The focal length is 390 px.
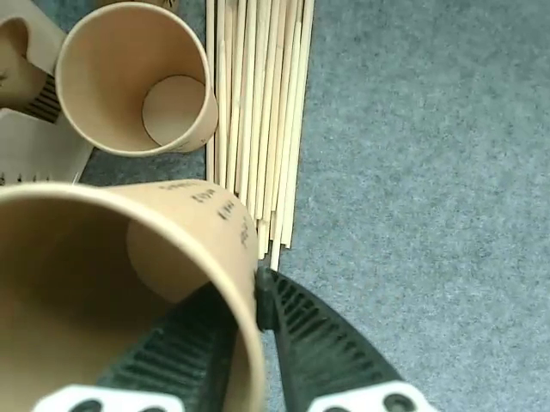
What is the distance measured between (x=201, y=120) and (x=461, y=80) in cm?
21.2

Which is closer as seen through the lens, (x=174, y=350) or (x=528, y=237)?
(x=174, y=350)

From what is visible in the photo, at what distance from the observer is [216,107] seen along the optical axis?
240 mm

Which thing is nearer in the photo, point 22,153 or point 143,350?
point 143,350

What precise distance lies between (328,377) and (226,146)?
21.3cm

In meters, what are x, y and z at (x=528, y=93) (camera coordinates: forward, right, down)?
(0.304, 0.191, -0.088)

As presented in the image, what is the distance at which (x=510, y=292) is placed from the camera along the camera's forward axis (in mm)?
310

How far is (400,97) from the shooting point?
0.294m

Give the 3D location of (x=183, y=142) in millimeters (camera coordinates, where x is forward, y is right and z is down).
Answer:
(196, -51, -33)

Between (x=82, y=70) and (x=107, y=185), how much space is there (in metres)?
0.092

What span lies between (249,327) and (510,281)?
0.946 feet

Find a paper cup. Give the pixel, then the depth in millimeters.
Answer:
(104, 284), 156 millimeters

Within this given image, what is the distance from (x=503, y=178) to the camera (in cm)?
30.5

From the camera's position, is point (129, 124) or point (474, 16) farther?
point (474, 16)

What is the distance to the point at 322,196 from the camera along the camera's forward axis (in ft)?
0.953

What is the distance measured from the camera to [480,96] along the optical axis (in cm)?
30.0

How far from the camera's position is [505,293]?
0.310 metres

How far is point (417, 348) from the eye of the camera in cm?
30.3
